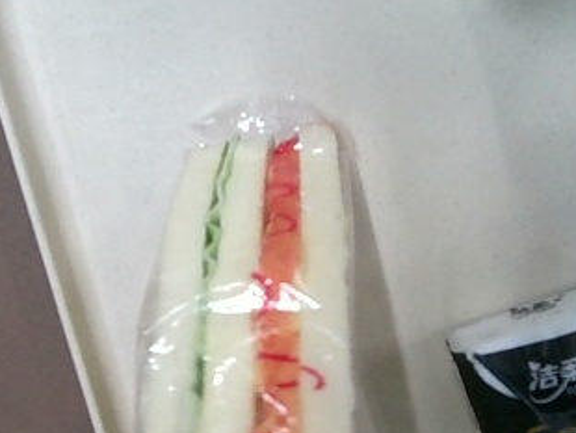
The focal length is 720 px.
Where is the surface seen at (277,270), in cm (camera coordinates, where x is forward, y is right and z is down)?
(18.1, -0.3, 1.4)

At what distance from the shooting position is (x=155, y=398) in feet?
0.54

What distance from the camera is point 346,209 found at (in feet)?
0.70

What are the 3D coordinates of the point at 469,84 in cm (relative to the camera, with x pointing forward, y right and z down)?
(22.3, 5.4, -3.9)

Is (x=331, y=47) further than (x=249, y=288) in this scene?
Yes

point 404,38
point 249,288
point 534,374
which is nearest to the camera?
point 249,288

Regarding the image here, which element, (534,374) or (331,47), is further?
(331,47)

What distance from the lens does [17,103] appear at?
230 mm

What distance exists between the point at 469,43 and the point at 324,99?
4.6 centimetres

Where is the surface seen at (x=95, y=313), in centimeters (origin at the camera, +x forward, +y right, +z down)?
(23.6, -6.5, 3.3)

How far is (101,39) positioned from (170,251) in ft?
0.26

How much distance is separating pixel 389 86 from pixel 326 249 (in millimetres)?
65

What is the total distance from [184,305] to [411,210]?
3.31 inches

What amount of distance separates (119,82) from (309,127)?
0.204 ft

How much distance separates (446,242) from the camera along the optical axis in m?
0.23

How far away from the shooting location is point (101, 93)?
0.756 feet

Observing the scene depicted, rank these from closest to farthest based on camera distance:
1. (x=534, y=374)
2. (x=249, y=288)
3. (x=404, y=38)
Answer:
1. (x=249, y=288)
2. (x=534, y=374)
3. (x=404, y=38)

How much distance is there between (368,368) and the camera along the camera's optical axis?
0.759 ft

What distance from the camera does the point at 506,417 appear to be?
0.20m

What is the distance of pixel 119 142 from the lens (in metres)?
0.23

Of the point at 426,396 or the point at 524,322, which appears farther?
the point at 426,396

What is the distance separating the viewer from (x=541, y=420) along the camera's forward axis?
200mm

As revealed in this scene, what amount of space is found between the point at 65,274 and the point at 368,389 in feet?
0.35
